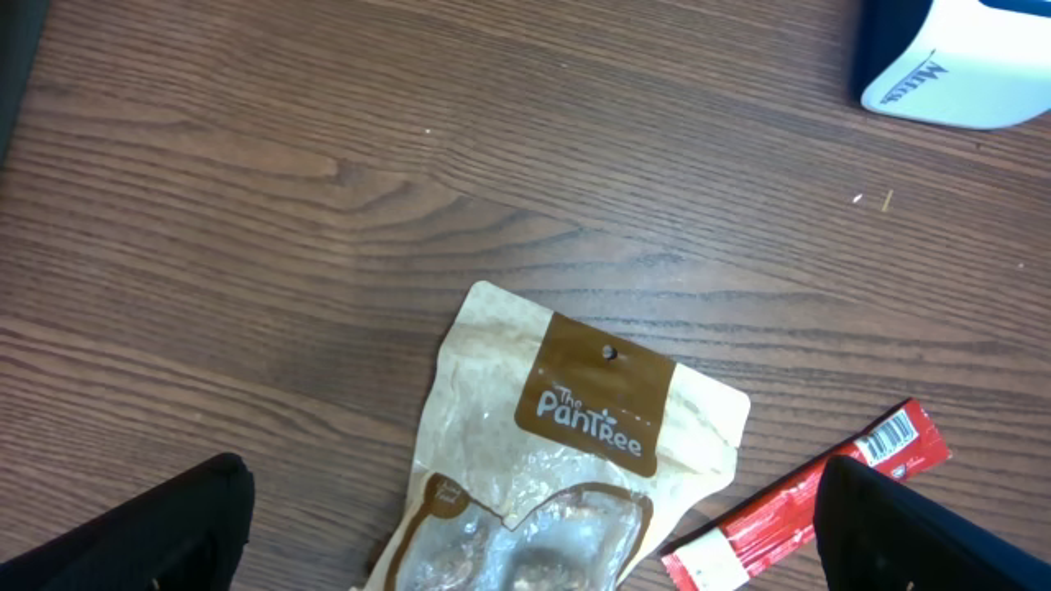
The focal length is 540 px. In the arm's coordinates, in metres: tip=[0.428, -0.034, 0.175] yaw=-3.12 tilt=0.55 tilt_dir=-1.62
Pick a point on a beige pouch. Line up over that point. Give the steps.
Beige pouch: at (595, 409)
Spot straight below the gripper: (510, 398)
Error right in the image ≈ 0.041 m
Error up in the image ≈ -0.006 m
Image right, in the arm's axes = (cos(yaw), sin(yaw)) = (cos(-3.12), sin(-3.12)) = (-1.000, -0.022)
Image up, in the arm's axes = (-sin(yaw), cos(yaw)) = (0.022, -1.000)
Move = error right × image right + error up × image up = 0.041 × (-1.000, -0.022) + (-0.006) × (0.022, -1.000) = (-0.041, 0.005) m
Goal = tip + move = (0.428, -0.034) + (-0.041, 0.005) = (0.387, -0.029) m
Distance to move = √((-0.041)² + 0.005²) = 0.041 m
Lined up before the move (within 0.02 m)? 0.041 ≥ 0.02, so no
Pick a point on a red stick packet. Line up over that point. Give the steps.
Red stick packet: at (807, 491)
Spot straight below the gripper: (510, 398)
Error right in the image ≈ 0.048 m
Error up in the image ≈ 0.000 m
Image right, in the arm's axes = (cos(yaw), sin(yaw)) = (cos(-3.12), sin(-3.12)) = (-1.000, -0.022)
Image up, in the arm's axes = (-sin(yaw), cos(yaw)) = (0.022, -1.000)
Move = error right × image right + error up × image up = 0.048 × (-1.000, -0.022) + 0.000 × (0.022, -1.000) = (-0.048, -0.001) m
Goal = tip + move = (0.428, -0.034) + (-0.048, -0.001) = (0.380, -0.035) m
Distance to move = √((-0.048)² + (-0.001)²) = 0.048 m
Lined up before the move (within 0.02 m)? 0.048 ≥ 0.02, so no
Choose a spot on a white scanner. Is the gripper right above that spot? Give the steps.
White scanner: at (963, 74)
Spot straight below the gripper: (510, 398)
Error right in the image ≈ 0.214 m
Error up in the image ≈ 0.154 m
Image right, in the arm's axes = (cos(yaw), sin(yaw)) = (cos(-3.12), sin(-3.12)) = (-1.000, -0.022)
Image up, in the arm's axes = (-sin(yaw), cos(yaw)) = (0.022, -1.000)
Move = error right × image right + error up × image up = 0.214 × (-1.000, -0.022) + 0.154 × (0.022, -1.000) = (-0.211, -0.159) m
Goal = tip + move = (0.428, -0.034) + (-0.211, -0.159) = (0.217, -0.193) m
Distance to move = √((-0.211)² + (-0.159)²) = 0.264 m
Lined up (within 0.02 m)? 0.264 ≥ 0.02, so no
